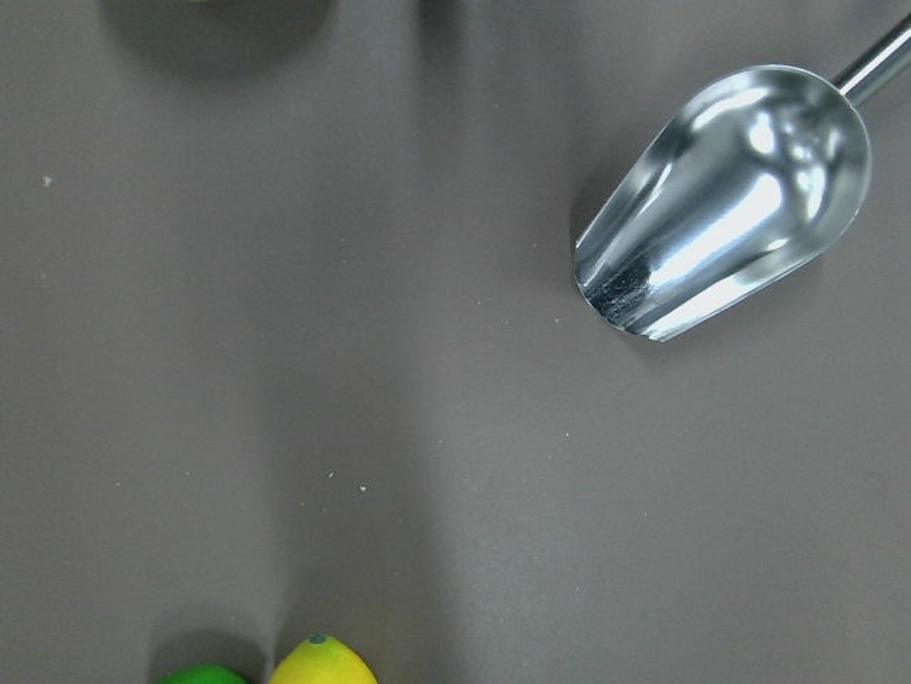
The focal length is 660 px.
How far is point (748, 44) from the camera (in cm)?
34.5
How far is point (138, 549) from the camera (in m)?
0.377
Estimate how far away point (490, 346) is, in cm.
36.0
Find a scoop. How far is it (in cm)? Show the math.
Position in the image: (726, 200)
Opposite edges: (706, 87), (808, 263)
Size in pixels = √((808 − 706)² + (263 − 87)²) = 203 px
True size ≈ 10.1 cm
Depth = focal length × true size / size in pixels = 660 × 10.1 / 203 = 32.8 cm
